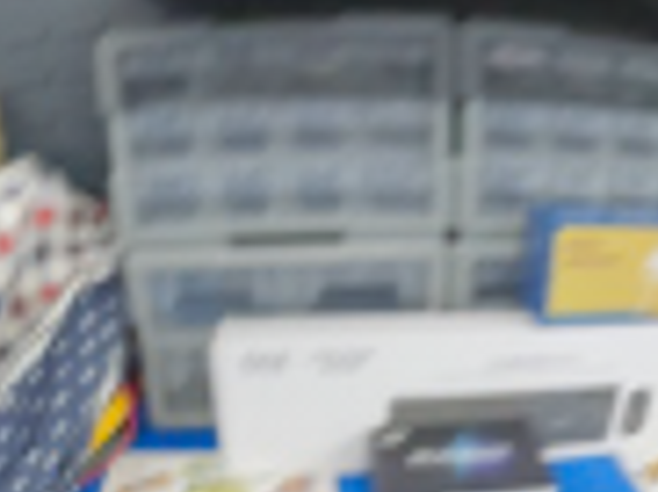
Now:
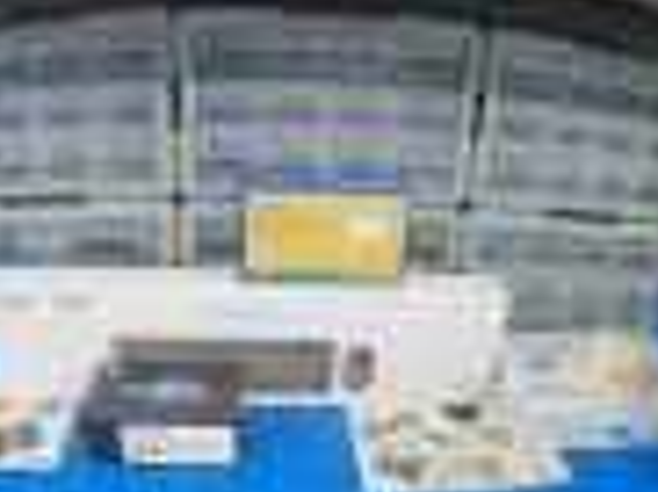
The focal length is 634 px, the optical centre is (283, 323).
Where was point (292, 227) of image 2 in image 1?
[597, 265]
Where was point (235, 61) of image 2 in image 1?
[520, 80]
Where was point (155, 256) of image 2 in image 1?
[423, 302]
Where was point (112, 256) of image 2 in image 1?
[372, 304]
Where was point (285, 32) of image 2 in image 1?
[571, 51]
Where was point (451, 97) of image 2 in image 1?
out of view
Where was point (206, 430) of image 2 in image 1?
out of view
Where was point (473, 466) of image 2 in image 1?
out of view
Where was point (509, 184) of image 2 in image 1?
out of view
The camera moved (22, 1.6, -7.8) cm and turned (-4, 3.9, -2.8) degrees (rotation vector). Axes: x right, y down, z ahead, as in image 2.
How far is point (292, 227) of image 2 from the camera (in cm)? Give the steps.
In image 1: (597, 265)
Lens distortion: too large to triangulate
Depth by eye ~ 56.6 cm
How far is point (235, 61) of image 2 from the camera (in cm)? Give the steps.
In image 1: (520, 80)
Lens distortion: too large to triangulate
Depth by eye ~ 55.1 cm
